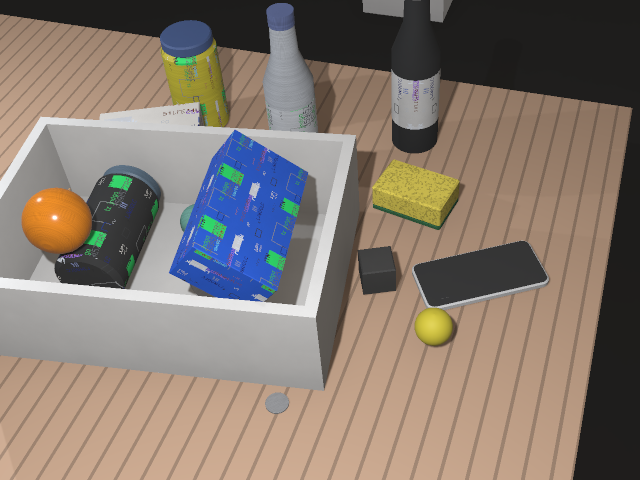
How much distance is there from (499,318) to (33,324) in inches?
19.14

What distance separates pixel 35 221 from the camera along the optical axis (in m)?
0.851

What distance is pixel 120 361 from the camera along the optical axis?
87.9cm

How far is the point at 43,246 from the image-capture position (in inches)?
34.14

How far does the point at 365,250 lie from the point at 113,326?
0.929 ft

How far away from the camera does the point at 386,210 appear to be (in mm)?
1018

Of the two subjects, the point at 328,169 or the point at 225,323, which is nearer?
the point at 225,323

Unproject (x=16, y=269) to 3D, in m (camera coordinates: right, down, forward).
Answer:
(-0.343, 0.033, 0.951)

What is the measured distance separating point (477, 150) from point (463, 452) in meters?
0.437

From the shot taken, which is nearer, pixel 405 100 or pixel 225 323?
pixel 225 323

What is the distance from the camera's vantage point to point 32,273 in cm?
98.8

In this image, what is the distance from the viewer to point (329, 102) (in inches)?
46.43

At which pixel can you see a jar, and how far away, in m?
(195, 69), 1.063 m

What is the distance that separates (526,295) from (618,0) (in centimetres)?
203.6

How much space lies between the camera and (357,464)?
79.5 cm

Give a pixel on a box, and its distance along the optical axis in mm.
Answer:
(241, 222), 841 mm

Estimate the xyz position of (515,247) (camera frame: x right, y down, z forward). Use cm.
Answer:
(22.3, 0.9, 95.8)

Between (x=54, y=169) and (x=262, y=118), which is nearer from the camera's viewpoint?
(x=54, y=169)

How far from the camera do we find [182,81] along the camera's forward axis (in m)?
1.076
